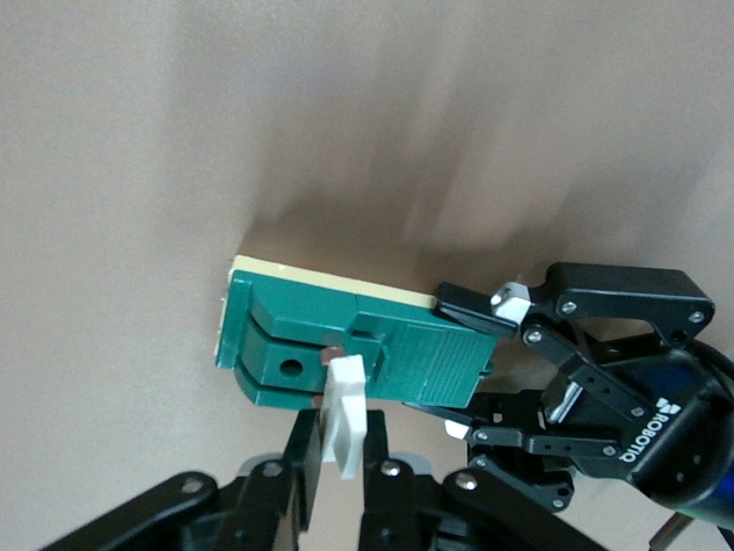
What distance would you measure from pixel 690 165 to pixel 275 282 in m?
0.192

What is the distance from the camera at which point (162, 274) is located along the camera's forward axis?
0.197 meters

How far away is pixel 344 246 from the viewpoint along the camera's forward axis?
20.0 cm

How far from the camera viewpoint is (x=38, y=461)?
0.778 ft

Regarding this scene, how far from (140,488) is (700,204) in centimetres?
33.1

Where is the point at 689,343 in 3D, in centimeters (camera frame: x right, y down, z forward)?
(14.1, 3.0, 19.3)

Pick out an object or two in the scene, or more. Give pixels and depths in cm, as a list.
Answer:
- block (333, 340): 16.8 cm

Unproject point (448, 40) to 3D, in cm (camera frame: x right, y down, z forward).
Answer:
(3.0, -8.8, 16.7)

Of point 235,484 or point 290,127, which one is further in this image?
point 290,127

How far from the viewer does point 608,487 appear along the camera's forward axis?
30.2 cm

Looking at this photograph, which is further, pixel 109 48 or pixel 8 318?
pixel 8 318

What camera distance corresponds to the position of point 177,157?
17.6 cm

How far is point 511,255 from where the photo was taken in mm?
212

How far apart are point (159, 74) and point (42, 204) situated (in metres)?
0.072

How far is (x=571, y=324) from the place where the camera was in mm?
204

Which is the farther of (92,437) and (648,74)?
(92,437)

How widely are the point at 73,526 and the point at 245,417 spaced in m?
0.132

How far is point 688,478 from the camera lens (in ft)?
0.608
